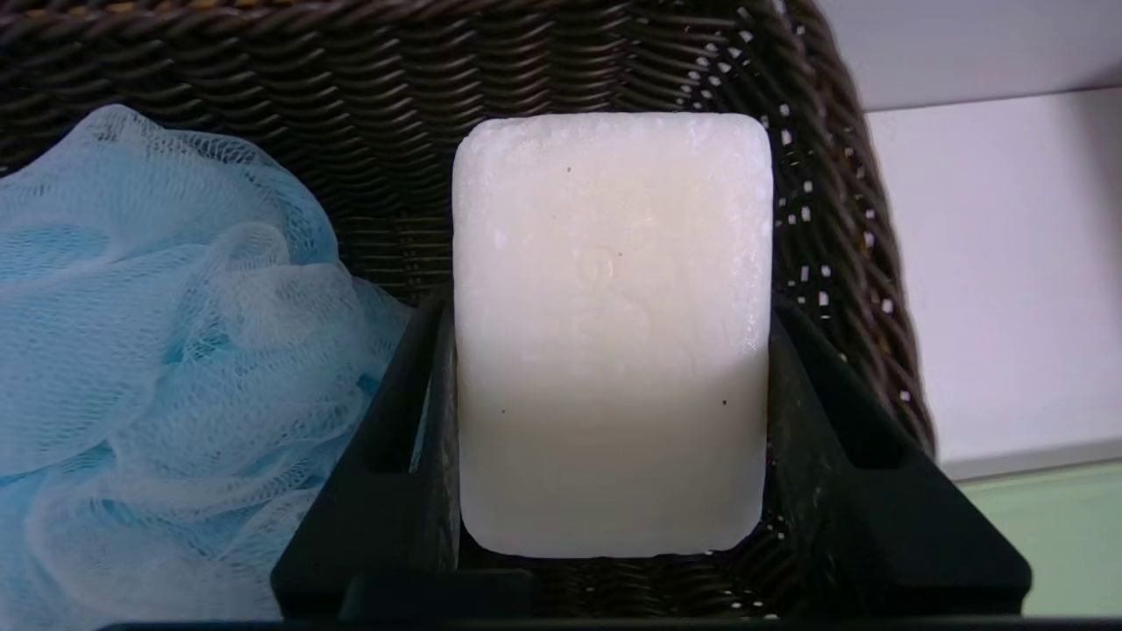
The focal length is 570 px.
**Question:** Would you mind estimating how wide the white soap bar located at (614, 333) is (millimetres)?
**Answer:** Looks like 63 millimetres.

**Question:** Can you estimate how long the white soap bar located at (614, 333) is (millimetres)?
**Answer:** I'd guess 89 millimetres.

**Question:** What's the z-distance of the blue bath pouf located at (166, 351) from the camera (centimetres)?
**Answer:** Depth: 12.1 centimetres.

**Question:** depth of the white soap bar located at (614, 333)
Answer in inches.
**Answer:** About 4.3 inches from the camera.

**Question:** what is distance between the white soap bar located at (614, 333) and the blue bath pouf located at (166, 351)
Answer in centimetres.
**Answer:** Looks like 9.6 centimetres.

